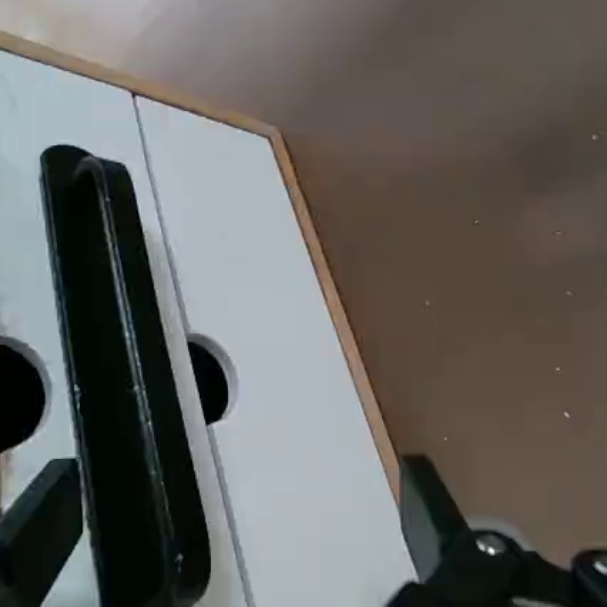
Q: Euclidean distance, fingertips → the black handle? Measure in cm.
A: Approx. 6 cm
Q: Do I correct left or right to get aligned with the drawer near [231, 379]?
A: Left
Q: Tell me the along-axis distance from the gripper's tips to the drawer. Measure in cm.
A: Approx. 9 cm
